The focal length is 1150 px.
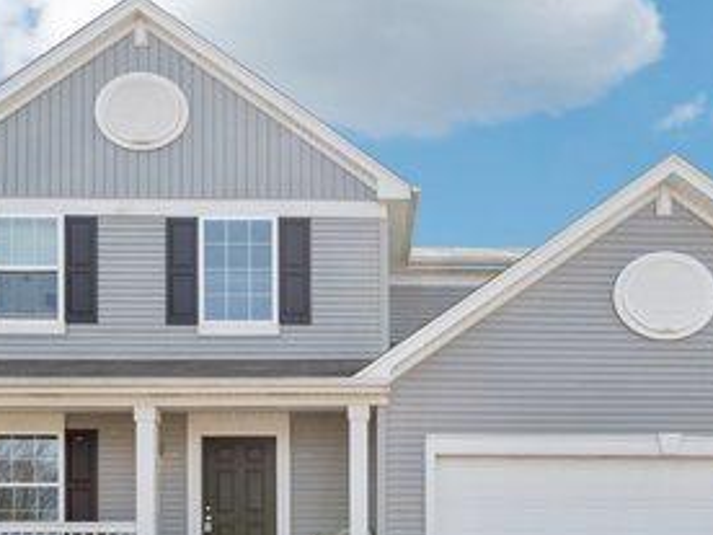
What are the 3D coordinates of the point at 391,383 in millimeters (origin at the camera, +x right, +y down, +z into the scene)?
(417, 1389, 13699)

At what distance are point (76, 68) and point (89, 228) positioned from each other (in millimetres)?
2170

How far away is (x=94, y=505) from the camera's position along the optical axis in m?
15.0

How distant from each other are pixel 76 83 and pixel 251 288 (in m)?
3.61

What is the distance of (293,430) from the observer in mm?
15045

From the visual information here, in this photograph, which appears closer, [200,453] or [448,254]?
[200,453]

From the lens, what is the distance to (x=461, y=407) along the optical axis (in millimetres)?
13834

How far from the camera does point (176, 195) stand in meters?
15.5

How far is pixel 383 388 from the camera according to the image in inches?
535

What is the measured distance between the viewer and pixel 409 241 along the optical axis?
708 inches

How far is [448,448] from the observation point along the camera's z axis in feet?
45.1

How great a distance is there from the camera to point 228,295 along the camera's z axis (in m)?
15.5

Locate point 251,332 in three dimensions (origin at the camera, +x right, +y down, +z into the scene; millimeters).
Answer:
(-1381, 861, 15281)

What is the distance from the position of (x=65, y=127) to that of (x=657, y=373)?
836cm

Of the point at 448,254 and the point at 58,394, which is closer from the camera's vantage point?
the point at 58,394

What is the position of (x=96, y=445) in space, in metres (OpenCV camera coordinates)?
(-3.42, 2.35, 15.16)

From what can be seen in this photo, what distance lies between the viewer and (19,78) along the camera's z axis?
15.5m

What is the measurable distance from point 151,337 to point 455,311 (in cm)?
421

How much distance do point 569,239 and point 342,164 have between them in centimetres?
338

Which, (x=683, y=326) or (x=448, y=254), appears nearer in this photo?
(x=683, y=326)

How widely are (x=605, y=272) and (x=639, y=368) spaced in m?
1.24
